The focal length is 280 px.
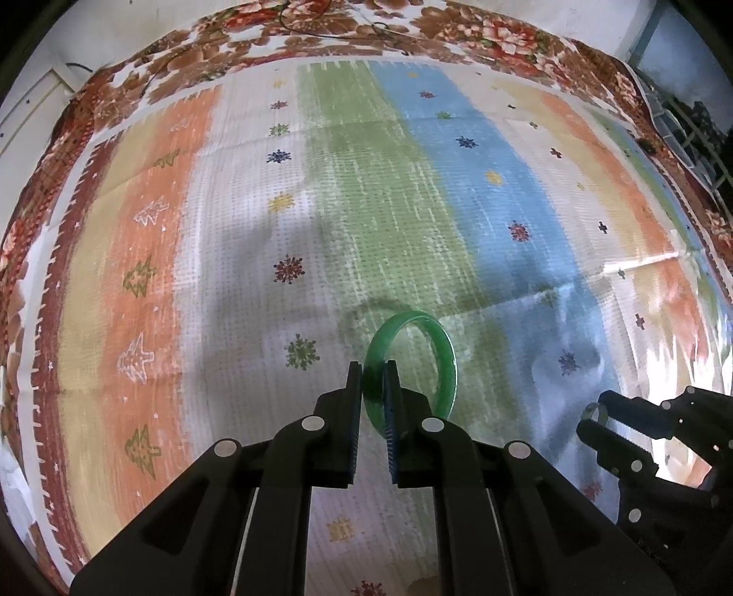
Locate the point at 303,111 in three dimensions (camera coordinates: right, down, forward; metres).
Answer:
(-0.077, -0.216, 0.258)

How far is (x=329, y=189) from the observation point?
0.705 feet

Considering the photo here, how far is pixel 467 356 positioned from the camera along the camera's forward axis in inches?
7.00

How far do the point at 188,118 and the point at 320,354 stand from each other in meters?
0.355

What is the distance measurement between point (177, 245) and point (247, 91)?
0.255 metres

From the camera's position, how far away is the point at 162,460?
0.129m

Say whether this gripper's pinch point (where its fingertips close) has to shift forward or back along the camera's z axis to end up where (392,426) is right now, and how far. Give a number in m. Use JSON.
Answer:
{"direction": "back", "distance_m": 0.051}

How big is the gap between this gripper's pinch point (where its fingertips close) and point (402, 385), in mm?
45

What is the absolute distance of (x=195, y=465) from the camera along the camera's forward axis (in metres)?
0.056

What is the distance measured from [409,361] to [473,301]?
0.209 ft

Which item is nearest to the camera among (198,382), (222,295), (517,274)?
(198,382)

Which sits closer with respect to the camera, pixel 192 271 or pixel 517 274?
pixel 192 271

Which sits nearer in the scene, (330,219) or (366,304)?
(366,304)

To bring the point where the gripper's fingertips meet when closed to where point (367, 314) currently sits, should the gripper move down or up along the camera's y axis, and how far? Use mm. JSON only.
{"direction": "up", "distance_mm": 27}

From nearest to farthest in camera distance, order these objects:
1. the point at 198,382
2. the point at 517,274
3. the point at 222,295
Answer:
the point at 198,382, the point at 222,295, the point at 517,274

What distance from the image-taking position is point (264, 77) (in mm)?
292

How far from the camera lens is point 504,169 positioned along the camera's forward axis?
0.798 ft

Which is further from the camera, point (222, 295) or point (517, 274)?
point (517, 274)

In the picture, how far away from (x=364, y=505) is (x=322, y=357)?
0.098 meters

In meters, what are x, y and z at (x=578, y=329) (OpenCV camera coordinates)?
(0.174, 0.023, 0.189)

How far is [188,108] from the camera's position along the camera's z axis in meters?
0.263

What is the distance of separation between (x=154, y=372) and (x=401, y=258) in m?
0.198

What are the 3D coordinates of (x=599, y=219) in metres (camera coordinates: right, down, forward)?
(0.268, -0.098, 0.240)

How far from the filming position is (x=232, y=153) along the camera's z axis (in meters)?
0.227

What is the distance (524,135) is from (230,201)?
350 mm

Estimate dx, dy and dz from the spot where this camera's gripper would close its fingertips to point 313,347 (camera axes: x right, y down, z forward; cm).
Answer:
(-3.6, -0.7, 4.1)

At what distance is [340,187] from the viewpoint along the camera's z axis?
0.216 metres
